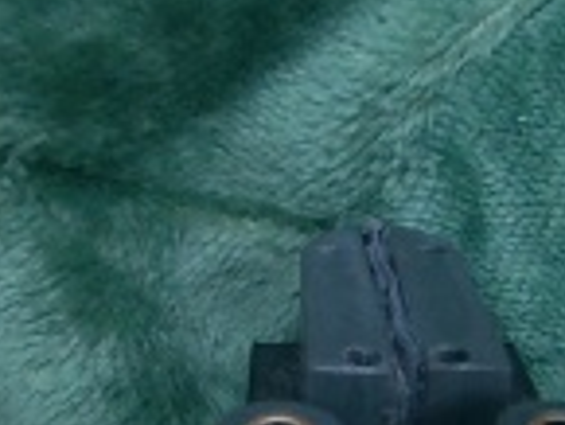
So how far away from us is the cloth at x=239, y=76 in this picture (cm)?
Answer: Looks like 10 centimeters.
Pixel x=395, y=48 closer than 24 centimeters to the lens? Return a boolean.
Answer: true
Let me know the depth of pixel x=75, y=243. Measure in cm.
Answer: Roughly 9 centimeters.
